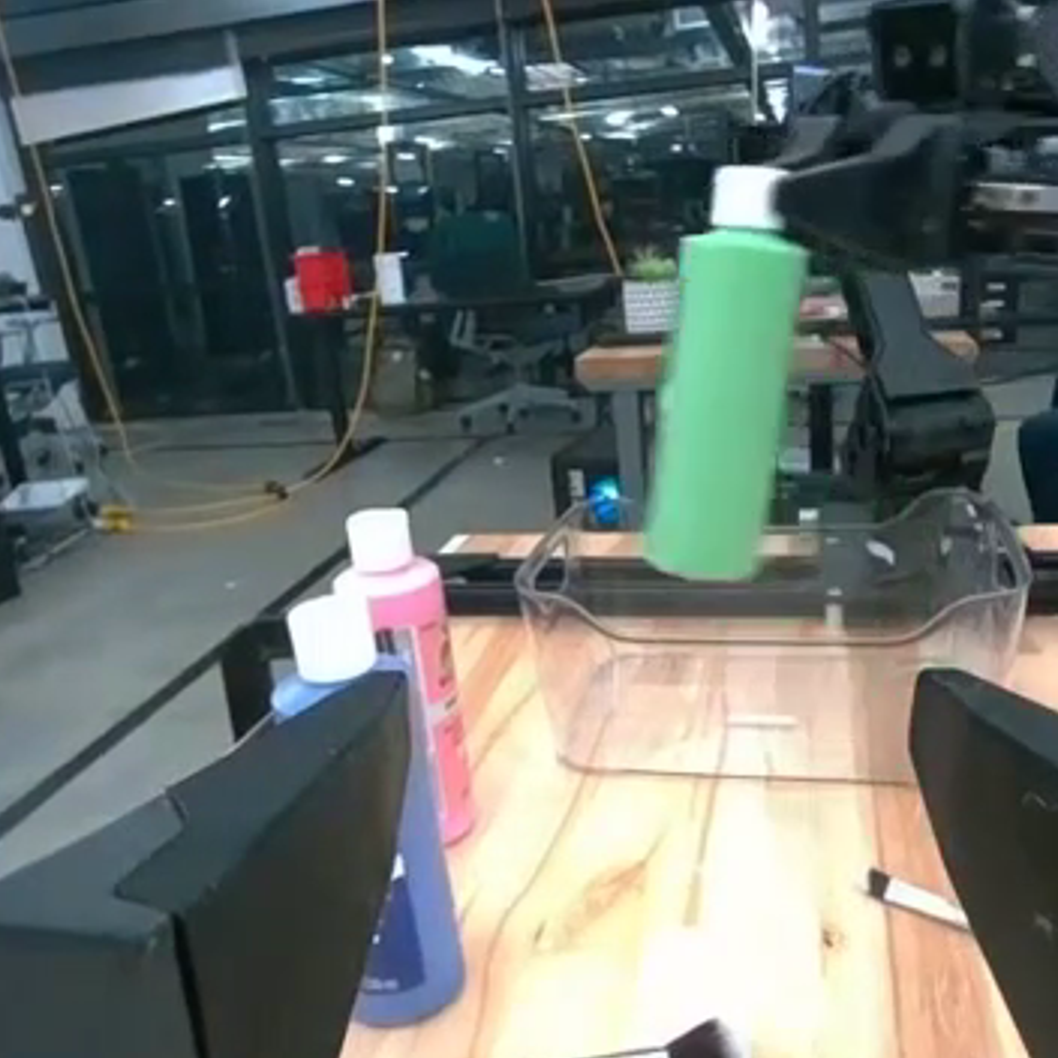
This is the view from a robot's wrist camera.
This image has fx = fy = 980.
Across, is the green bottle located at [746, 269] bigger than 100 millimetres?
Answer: no
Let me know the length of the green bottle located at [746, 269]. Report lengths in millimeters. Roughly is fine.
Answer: 165 millimetres
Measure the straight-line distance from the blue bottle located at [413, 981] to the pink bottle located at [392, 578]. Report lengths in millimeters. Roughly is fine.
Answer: 166 millimetres
